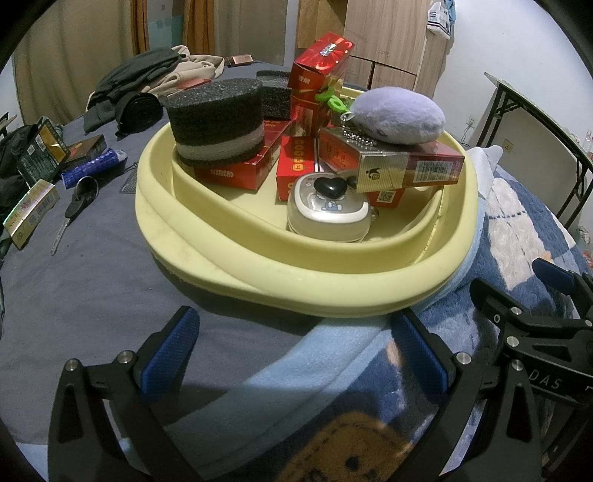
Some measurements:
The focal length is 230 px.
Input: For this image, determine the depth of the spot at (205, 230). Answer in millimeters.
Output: It's roughly 91 millimeters from the lens.
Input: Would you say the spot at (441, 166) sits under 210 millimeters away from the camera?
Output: Yep.
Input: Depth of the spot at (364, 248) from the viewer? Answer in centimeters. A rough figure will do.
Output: Roughly 10 centimeters.
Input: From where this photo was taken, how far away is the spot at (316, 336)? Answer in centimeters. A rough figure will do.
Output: It's roughly 10 centimeters from the lens.
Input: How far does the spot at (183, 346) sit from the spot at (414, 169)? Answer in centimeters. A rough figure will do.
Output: approx 16 centimeters
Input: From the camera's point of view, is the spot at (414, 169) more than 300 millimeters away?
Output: Nope.
